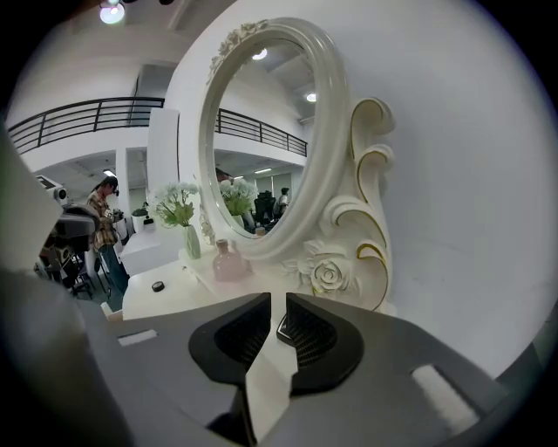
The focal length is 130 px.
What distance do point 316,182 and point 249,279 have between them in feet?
0.963

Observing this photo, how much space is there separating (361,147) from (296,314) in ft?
0.621

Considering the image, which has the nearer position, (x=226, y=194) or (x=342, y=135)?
(x=342, y=135)

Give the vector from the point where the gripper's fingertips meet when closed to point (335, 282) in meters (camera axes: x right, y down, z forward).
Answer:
(0.089, 0.029, 0.070)

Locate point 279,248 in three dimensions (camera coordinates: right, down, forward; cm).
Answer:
(0.0, 4.1, 24.5)

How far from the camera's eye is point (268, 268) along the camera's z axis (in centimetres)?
30.7

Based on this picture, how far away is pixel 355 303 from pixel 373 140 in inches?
8.89

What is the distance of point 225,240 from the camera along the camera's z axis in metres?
0.334

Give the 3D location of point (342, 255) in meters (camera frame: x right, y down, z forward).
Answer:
(0.090, 0.042, 0.178)

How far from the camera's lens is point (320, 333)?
0.236 feet

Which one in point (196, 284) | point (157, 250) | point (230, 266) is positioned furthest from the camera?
point (157, 250)

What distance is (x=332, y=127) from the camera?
0.141 m

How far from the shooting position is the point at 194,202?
0.467 metres

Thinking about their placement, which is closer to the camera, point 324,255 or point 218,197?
point 324,255

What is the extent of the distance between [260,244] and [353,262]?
0.186 metres

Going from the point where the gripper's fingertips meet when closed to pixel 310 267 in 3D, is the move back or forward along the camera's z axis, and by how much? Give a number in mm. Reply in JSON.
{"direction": "forward", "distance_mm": 115}

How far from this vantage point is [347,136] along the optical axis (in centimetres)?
13.2

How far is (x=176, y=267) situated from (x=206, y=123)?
2.150 feet

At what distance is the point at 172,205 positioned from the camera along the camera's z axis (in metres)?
0.380

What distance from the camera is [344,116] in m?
0.126

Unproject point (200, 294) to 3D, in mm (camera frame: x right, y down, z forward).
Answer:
(-269, 231, 380)

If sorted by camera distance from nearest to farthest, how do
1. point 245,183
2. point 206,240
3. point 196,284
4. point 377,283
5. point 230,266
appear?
point 377,283 → point 230,266 → point 196,284 → point 206,240 → point 245,183

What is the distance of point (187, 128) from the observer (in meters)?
0.635

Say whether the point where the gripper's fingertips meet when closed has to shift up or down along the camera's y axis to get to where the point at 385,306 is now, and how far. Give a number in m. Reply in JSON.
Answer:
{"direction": "down", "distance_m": 0.066}

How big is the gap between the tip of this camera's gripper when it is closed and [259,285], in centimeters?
23.9

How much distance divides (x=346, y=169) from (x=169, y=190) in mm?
503

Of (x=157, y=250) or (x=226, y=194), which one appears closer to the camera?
(x=226, y=194)
